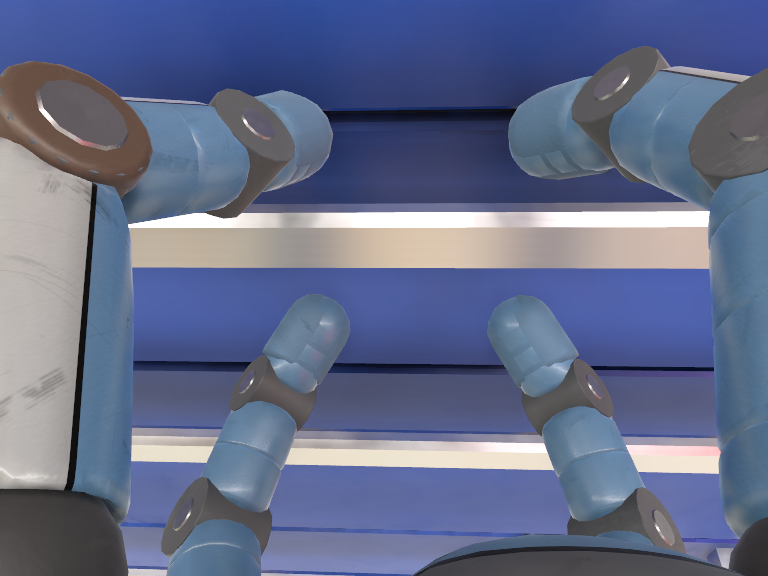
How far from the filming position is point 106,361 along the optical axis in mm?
66

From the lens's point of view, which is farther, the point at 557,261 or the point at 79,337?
the point at 557,261

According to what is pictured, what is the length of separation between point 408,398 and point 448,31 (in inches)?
7.16

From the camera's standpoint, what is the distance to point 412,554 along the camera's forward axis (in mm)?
450

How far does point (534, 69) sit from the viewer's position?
0.165m

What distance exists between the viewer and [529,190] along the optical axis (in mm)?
195

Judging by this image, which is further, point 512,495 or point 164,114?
point 512,495

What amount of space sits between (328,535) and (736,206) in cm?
41.1

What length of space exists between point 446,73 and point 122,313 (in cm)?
12.5

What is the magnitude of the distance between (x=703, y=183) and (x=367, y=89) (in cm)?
10.6

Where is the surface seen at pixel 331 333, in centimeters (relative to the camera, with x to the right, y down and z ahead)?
(-1.6, 1.4, 18.2)

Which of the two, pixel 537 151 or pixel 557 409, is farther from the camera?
pixel 557 409

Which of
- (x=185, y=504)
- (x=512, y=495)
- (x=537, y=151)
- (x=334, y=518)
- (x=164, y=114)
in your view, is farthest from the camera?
(x=334, y=518)

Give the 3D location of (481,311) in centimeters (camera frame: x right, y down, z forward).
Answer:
(4.0, 1.0, 24.1)

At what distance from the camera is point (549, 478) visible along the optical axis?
34.7 cm

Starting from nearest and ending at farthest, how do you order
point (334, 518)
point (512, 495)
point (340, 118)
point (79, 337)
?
point (79, 337)
point (340, 118)
point (512, 495)
point (334, 518)

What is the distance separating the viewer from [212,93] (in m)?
0.174

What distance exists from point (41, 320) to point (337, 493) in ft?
1.111

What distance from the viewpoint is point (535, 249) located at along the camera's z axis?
169mm

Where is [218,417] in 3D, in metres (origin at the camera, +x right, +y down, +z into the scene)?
(-0.088, 0.069, 0.312)

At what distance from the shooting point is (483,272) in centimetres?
22.4

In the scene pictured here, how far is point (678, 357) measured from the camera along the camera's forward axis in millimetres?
258

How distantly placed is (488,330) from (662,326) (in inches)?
3.94
